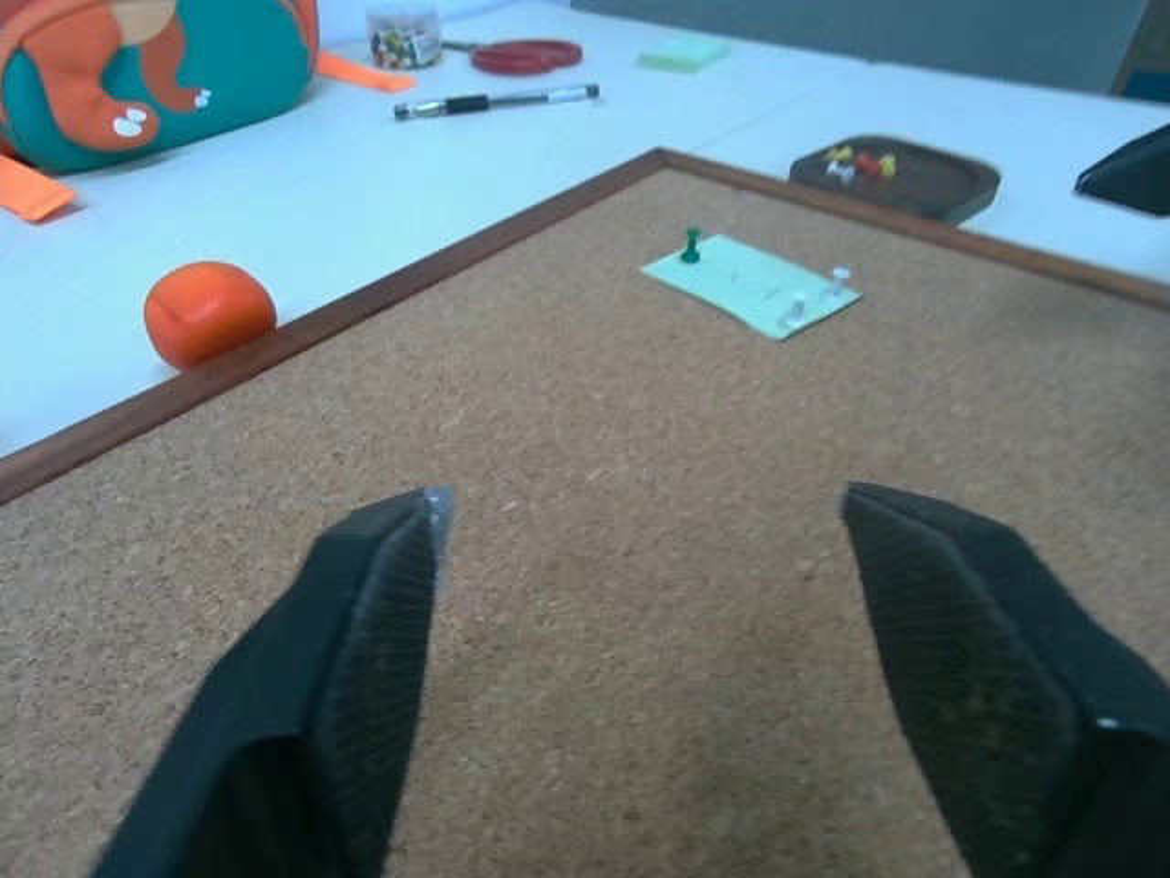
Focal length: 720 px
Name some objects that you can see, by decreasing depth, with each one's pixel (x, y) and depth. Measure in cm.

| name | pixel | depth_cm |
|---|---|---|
| green sticky note pad | [680, 53] | 59.1 |
| red scissors | [509, 57] | 58.3 |
| clear plastic container | [399, 35] | 56.8 |
| black pen | [584, 92] | 51.3 |
| black tray | [951, 189] | 35.6 |
| green sticky note pad | [776, 297] | 27.2 |
| orange ball | [196, 313] | 24.0 |
| brown cork board | [653, 653] | 15.8 |

